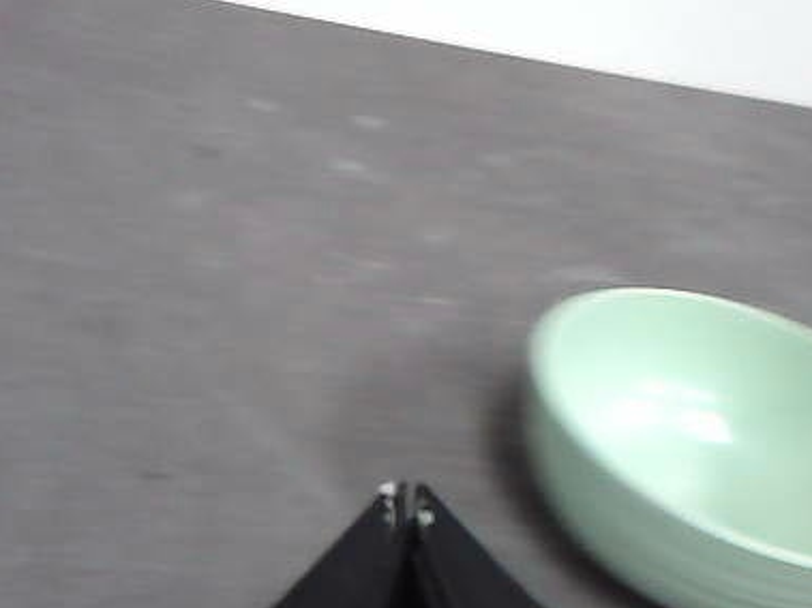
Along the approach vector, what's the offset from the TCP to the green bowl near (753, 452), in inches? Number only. 8.2
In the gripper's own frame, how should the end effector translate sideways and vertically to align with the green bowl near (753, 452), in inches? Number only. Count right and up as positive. [5.1, -4.0]
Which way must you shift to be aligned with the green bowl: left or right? right
